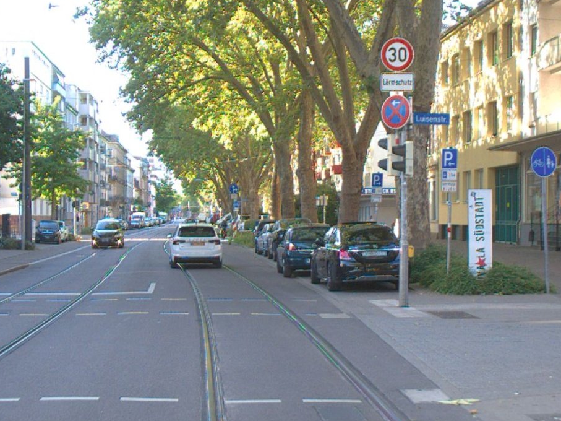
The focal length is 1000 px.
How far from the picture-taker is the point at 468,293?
20.6 m

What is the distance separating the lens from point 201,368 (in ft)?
34.4

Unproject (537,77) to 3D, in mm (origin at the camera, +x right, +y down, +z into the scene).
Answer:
(11802, -5830, 46634)

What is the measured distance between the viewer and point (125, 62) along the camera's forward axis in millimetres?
69455

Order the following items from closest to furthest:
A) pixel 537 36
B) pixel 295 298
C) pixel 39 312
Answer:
pixel 39 312 → pixel 295 298 → pixel 537 36

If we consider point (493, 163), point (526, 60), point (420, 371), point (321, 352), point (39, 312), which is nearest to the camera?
point (420, 371)

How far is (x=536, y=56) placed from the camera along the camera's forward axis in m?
48.6

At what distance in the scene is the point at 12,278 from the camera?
26886mm

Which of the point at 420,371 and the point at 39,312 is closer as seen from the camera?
the point at 420,371

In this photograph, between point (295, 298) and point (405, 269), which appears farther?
point (405, 269)

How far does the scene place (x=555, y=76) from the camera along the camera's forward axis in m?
46.6

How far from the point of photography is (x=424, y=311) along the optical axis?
17395 mm

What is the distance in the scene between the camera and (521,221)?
50.6 meters

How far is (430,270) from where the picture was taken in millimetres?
22874

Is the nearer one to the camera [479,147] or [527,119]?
[527,119]

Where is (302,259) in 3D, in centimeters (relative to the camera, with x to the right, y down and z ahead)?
(61, 131, 2792)

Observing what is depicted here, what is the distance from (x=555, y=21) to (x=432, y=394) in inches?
1596

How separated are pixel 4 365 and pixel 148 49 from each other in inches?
1887

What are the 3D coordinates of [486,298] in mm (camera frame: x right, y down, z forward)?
(3983, 1635, 19592)

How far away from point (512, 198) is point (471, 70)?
9631mm

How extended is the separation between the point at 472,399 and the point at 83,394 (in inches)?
135

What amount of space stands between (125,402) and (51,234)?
193 feet

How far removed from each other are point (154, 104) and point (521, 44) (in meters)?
21.4
